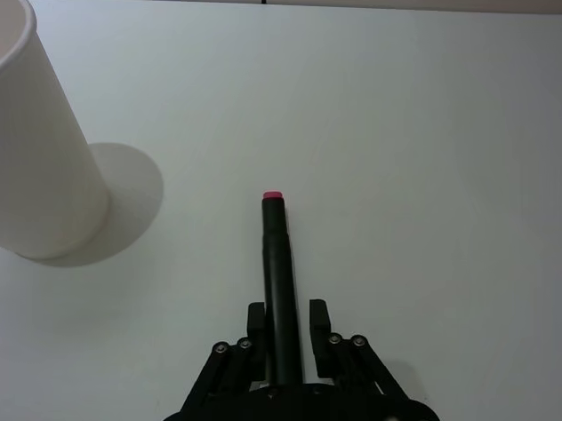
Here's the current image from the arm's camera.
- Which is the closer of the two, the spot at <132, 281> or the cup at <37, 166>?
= cup at <37, 166>
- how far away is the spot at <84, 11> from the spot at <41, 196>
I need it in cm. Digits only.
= 26.2
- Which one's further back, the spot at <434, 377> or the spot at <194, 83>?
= spot at <194, 83>
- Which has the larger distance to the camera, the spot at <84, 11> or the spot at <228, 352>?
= spot at <84, 11>
